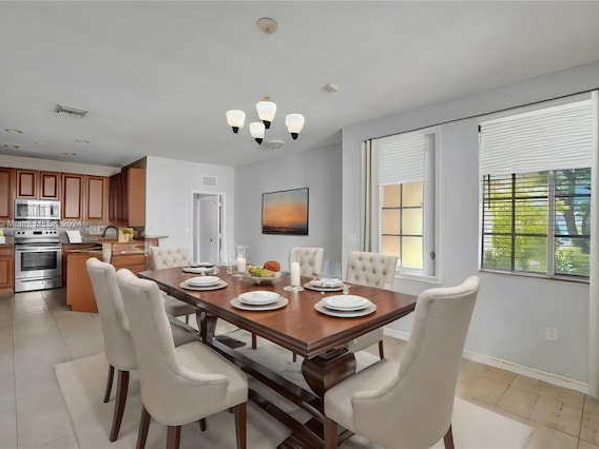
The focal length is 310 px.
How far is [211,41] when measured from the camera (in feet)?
6.68

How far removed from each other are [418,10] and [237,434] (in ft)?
8.20

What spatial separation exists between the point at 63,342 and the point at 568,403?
4.56m

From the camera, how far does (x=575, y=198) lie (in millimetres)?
2636

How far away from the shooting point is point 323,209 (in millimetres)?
4994

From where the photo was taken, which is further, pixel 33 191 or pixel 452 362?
pixel 33 191

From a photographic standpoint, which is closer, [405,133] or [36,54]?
[36,54]

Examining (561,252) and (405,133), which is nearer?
(561,252)

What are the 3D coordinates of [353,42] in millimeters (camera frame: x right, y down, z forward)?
(360, -1226, 2085)

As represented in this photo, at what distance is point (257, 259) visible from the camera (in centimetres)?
616

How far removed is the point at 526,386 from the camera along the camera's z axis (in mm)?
2563

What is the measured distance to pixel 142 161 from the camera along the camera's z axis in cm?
568

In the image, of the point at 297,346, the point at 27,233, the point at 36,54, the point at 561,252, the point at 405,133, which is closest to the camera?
the point at 297,346

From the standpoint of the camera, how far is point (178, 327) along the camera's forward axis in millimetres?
2288

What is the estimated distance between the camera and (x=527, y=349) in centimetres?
275

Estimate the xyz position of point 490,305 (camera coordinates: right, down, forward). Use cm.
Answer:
(177, 75, 295)

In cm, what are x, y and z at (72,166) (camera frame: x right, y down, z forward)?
(-470, -121, 609)

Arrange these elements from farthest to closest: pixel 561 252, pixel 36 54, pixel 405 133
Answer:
pixel 405 133 → pixel 561 252 → pixel 36 54

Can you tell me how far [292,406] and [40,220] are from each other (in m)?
6.06

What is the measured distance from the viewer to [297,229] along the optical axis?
540 centimetres

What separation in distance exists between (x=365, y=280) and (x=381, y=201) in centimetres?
128

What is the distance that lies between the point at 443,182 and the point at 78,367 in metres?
3.86

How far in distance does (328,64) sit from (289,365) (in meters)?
2.58
